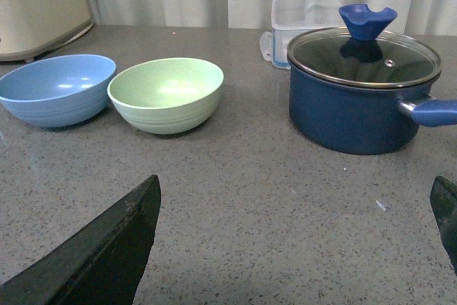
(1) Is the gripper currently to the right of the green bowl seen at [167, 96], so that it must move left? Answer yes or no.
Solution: yes
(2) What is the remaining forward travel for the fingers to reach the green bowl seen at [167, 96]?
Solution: roughly 322 mm
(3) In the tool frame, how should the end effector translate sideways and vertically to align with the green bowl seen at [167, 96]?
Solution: left: 139 mm, down: 138 mm
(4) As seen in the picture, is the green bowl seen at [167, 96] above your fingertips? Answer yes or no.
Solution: yes
